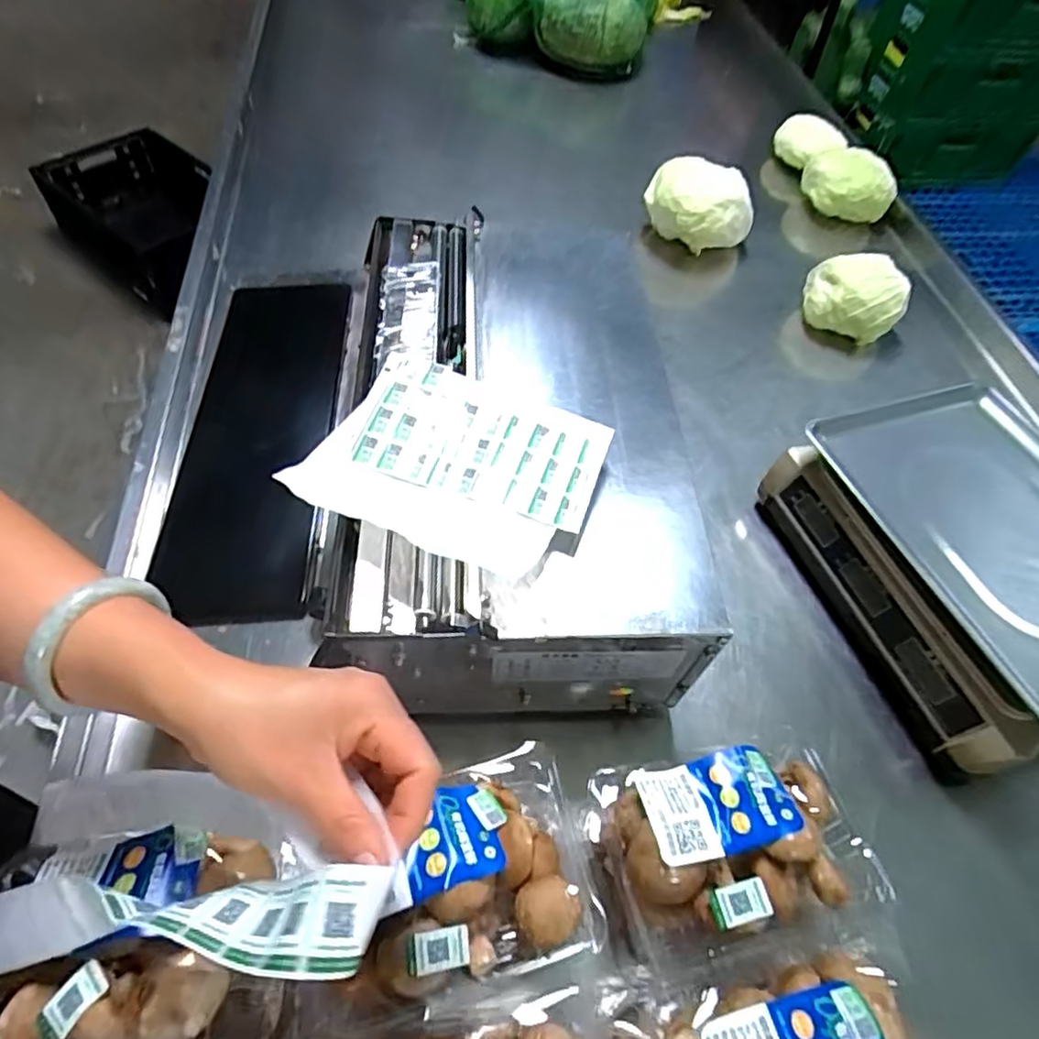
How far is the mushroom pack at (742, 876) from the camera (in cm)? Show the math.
Opposite edges: (597, 857), (877, 857)
Physical size ~ 18.8 cm
Size in the image = 877 - 597 = 280 px
Focal length ~ 640 px
Distance from the camera = focal length * physical size / size in the image = 640 * 18.8 / 280 = 43.0 cm
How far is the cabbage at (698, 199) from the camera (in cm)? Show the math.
Opposite edges: (644, 205), (752, 205)
Physical size ~ 16.6 cm
Size in the image = 752 - 644 = 108 px
Distance from the camera = focal length * physical size / size in the image = 640 * 16.6 / 108 = 98.4 cm
